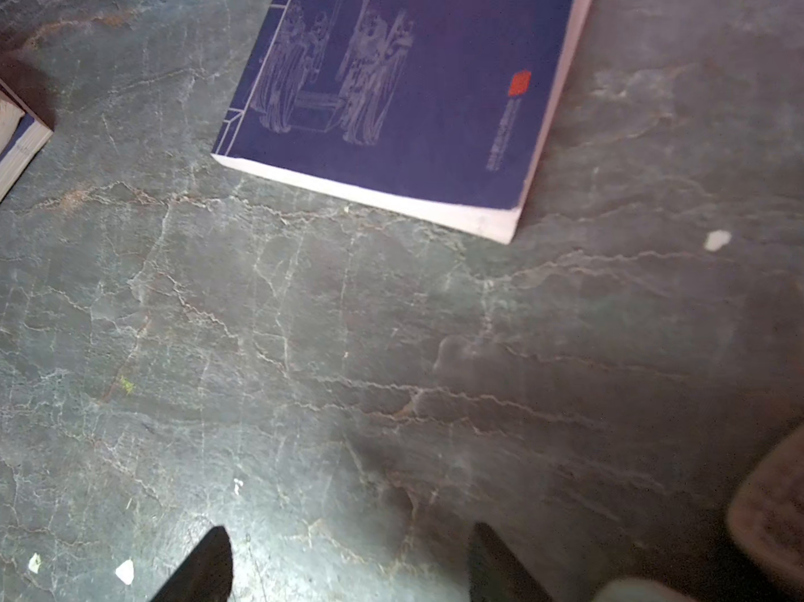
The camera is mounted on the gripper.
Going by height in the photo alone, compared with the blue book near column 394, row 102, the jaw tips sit lower.
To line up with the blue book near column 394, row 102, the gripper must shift right.
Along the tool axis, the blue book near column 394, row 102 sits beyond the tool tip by 104 mm.
